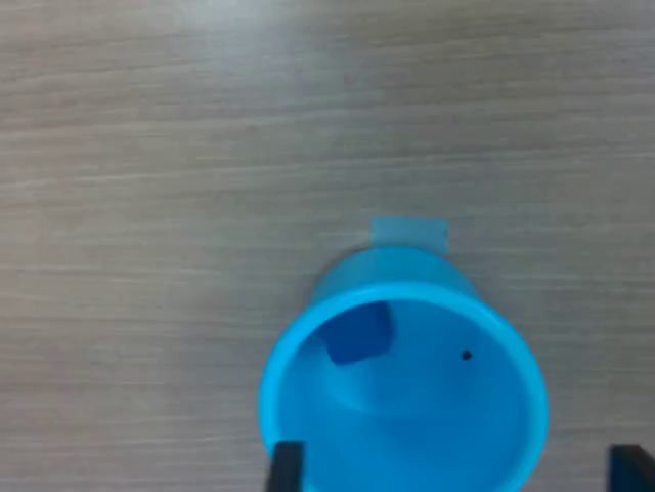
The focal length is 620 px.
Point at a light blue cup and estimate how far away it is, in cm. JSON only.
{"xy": [440, 409], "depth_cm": 28.0}
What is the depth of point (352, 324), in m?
0.25
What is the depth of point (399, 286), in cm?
20.5
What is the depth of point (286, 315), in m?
0.29
